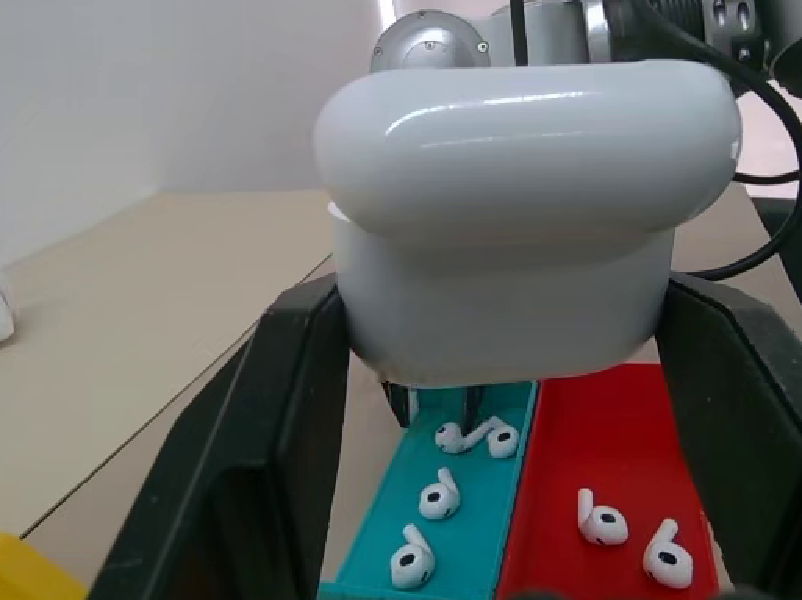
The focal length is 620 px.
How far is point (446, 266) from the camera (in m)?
0.09
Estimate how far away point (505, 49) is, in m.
0.27
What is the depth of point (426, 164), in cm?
7.0
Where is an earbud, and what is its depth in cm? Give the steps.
Pixel: (601, 522)
Endpoints: (579, 517), (624, 517)
Size in pixels = 624 - 579 = 45 px
Real size ≈ 1.8 cm
Depth = focal length · real size / size in pixels = 620 · 1.8 / 45 = 24.8 cm
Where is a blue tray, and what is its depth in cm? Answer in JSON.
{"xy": [468, 539], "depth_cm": 24.4}
